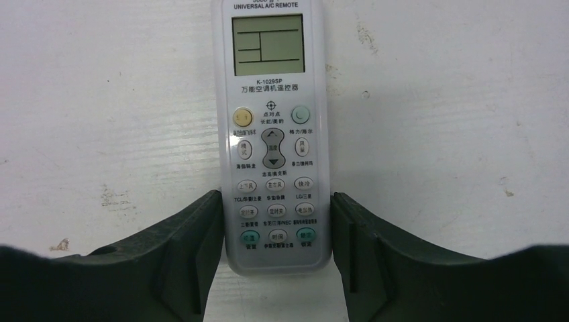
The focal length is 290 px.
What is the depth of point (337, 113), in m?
0.149
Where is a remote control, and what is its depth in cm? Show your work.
Location: (269, 62)
Edge pixels: (219, 138), (327, 134)
Apparent span = sqrt((327 - 219)^2 + (138 - 134)^2) = 108 px
Actual span: about 4.8 cm
Distance from the camera = focal length * actual span / apparent span = 290 * 4.8 / 108 = 12.9 cm
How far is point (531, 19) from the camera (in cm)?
14.6
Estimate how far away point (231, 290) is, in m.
0.155
